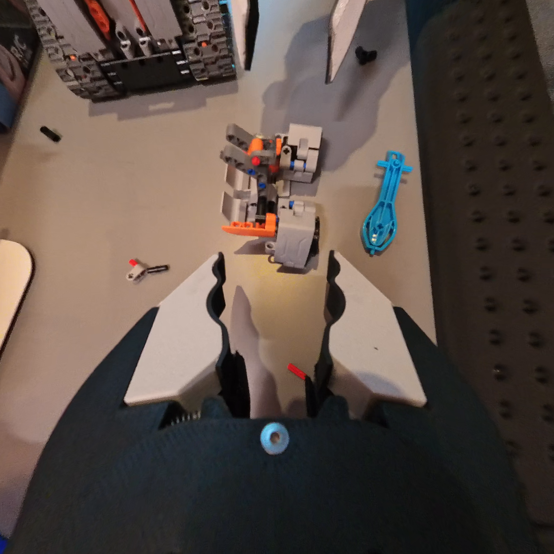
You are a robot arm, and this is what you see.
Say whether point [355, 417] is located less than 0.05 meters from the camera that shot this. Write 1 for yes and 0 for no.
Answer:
0
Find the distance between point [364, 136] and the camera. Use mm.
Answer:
213 millimeters
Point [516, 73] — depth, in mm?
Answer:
193 millimeters
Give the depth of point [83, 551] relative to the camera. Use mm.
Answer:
36 millimeters
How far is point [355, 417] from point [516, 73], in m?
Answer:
0.301 meters
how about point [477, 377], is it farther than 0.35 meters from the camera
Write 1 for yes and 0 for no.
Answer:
0
